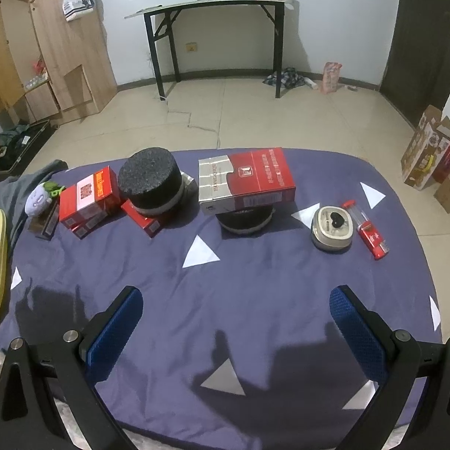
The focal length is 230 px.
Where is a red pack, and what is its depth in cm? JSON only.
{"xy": [256, 178], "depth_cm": 21.5}
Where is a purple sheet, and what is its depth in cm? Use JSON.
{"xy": [254, 308], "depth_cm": 22.7}
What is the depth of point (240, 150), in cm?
36.0
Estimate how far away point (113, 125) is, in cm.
123.5
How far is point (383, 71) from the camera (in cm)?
123.2
